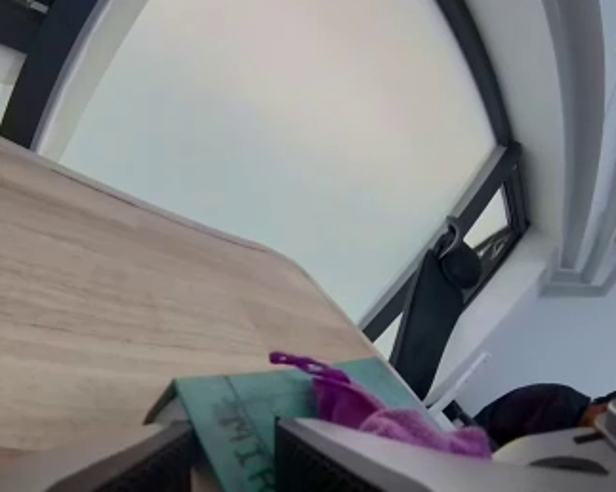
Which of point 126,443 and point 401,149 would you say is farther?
point 401,149

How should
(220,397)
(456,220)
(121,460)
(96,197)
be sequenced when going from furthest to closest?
(456,220) → (96,197) → (220,397) → (121,460)

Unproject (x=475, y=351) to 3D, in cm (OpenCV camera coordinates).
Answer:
(103.5, 59.5, 163.6)

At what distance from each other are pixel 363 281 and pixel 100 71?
1.261 metres

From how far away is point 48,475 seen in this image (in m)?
0.034

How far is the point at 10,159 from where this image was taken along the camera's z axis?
0.629 ft

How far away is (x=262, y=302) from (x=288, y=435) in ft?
0.777

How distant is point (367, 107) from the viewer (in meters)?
0.914

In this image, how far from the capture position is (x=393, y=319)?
4.806 ft

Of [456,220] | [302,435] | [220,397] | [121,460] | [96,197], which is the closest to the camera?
[121,460]

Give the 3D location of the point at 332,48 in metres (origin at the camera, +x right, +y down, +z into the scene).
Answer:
(0.092, -0.550, 0.761)

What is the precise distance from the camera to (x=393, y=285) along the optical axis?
1.498 metres

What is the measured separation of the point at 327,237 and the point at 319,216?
10.7 cm

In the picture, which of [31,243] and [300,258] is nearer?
[31,243]

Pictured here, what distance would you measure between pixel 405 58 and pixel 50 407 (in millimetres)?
1145

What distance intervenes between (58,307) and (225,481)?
12.6 cm

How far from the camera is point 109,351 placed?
11.9 cm

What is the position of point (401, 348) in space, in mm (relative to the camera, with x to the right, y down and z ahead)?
(253, 259, 739)

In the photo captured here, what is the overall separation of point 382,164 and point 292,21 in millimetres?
565

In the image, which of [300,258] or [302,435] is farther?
[300,258]

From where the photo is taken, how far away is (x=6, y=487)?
0.025 m

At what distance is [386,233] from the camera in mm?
1277

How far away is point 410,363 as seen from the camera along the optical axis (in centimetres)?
78.8
